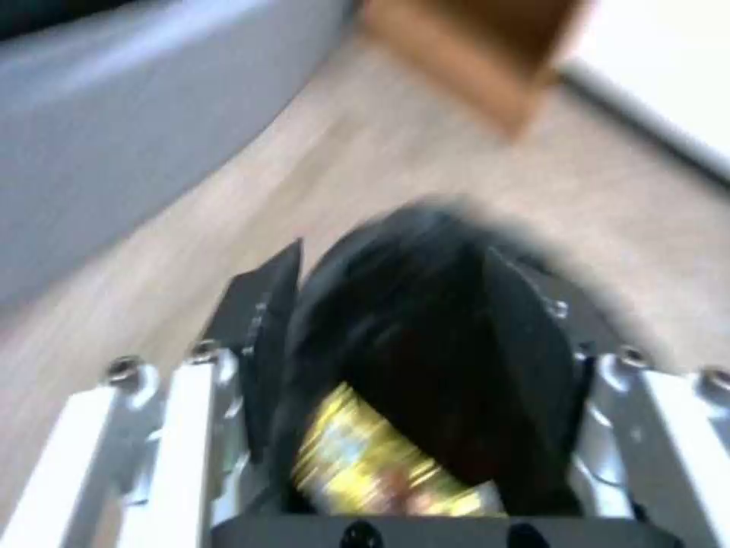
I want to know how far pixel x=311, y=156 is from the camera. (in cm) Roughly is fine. 64 centimetres
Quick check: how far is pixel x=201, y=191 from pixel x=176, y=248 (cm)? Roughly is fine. 8 centimetres
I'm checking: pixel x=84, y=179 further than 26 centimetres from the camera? yes
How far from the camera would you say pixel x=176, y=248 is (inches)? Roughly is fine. 20 inches
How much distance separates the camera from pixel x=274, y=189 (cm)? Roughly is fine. 59 centimetres
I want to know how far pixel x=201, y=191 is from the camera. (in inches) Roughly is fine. 22 inches
